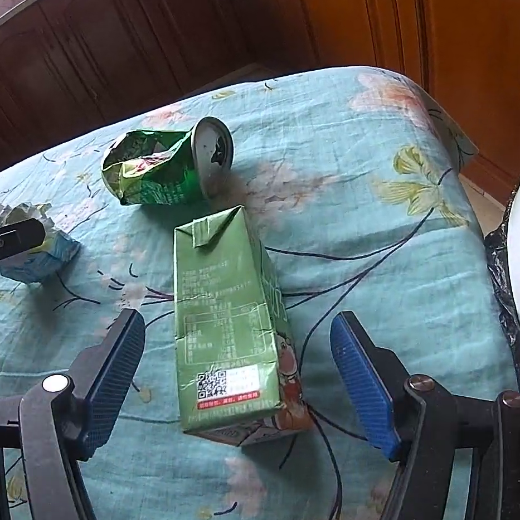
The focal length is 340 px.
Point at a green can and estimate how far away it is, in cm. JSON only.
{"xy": [149, 166], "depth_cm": 20.5}
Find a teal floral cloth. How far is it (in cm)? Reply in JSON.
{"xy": [344, 173], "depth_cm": 19.8}
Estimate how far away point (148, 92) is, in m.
1.366
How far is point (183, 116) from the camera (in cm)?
32.6
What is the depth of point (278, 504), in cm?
9.7
